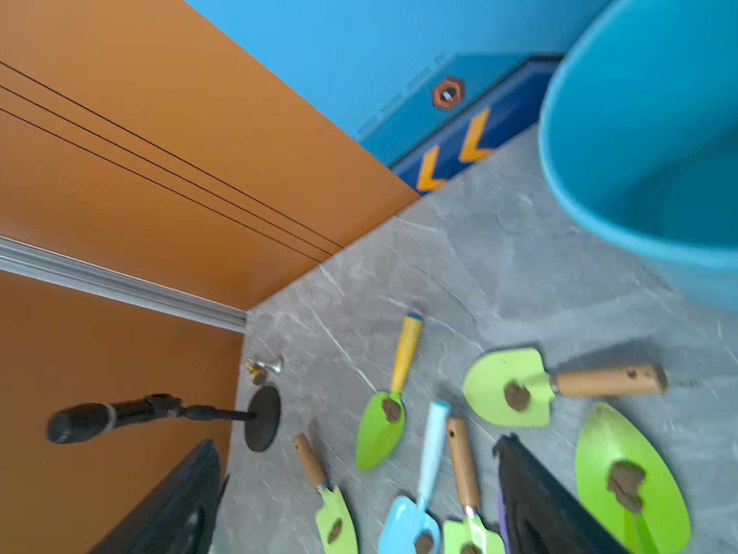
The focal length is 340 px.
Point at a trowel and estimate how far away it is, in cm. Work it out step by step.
Location: (385, 417)
Edges: (362, 470), (416, 343)
Size in the image = sqrt((416 - 362)^2 + (470 - 343)^2) = 138 px
Real size ≈ 17.8 cm
Depth = focal length * real size / size in the image = 340 * 17.8 / 138 = 43.9 cm
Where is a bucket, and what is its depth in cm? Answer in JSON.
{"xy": [701, 118], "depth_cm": 29.9}
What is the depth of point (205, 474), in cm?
8.7
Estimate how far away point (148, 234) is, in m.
0.66
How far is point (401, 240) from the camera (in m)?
0.58
